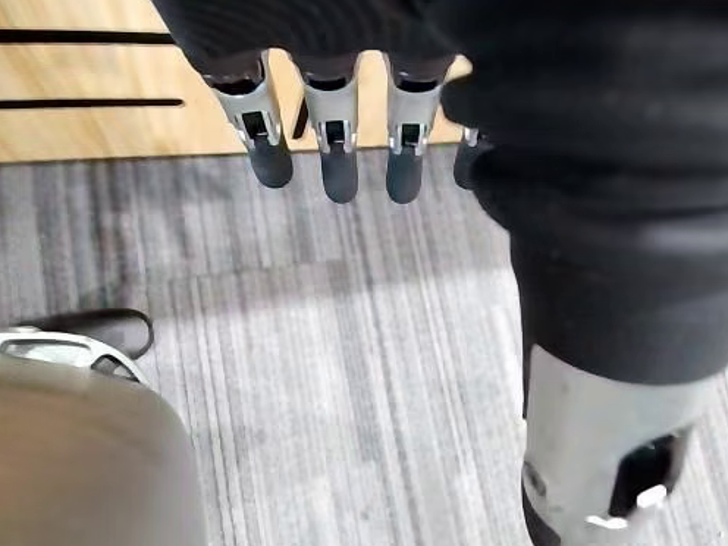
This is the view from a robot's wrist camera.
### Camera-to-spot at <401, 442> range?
60.1 cm

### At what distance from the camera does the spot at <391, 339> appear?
64.4 cm

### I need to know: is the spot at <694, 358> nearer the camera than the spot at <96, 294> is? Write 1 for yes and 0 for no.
1

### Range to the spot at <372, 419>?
60.0 cm

